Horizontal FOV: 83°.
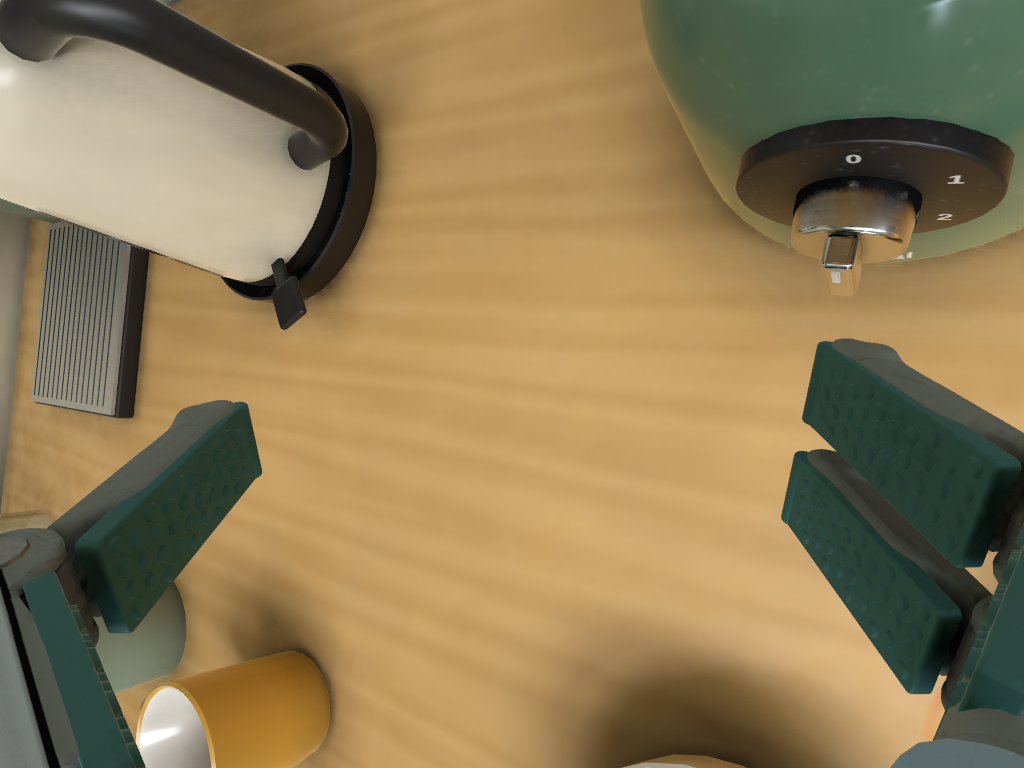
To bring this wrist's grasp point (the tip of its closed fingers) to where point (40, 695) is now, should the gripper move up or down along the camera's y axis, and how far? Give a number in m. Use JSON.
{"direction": "down", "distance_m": 0.021}

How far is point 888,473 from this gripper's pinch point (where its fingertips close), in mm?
69

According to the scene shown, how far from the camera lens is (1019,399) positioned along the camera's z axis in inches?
8.67

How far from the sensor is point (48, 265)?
2.176 feet

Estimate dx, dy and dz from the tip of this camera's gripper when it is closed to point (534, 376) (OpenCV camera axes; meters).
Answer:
(0.010, -0.016, 0.204)

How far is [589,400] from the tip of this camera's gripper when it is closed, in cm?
18.9

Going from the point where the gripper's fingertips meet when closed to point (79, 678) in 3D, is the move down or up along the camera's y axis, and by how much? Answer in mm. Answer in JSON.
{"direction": "down", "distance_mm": 20}

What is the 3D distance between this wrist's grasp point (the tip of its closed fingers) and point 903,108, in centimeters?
12.4

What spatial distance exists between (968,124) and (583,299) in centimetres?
19.3

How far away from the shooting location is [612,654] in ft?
0.98

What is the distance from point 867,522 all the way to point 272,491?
0.43 m

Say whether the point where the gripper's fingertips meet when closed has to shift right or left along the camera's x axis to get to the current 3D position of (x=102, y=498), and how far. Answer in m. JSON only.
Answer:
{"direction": "left", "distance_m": 0.068}

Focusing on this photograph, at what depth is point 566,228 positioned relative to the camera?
1.081 feet

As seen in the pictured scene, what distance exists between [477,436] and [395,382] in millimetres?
77

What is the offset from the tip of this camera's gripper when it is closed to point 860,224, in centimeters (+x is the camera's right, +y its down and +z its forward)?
(9.6, -5.7, 3.4)

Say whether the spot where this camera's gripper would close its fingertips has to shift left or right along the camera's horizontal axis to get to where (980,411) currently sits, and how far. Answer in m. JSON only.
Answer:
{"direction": "right", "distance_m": 0.069}

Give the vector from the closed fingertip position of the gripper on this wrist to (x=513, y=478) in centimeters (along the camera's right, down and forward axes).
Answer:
(-0.2, 4.3, 20.8)

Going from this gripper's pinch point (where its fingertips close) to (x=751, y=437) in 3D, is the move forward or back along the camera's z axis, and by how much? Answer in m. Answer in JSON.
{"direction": "forward", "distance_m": 0.140}

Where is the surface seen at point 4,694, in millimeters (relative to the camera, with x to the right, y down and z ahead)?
(-57, 35, 65)

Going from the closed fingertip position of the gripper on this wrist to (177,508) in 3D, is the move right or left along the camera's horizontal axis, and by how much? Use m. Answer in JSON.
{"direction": "left", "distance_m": 0.062}
